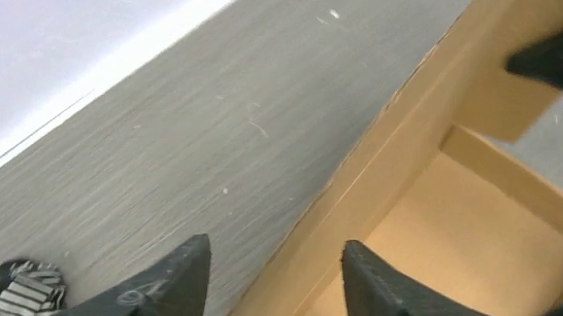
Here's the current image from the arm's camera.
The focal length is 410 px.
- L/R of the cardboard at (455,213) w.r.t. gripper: right
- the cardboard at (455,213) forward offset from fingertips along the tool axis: 174 millimeters
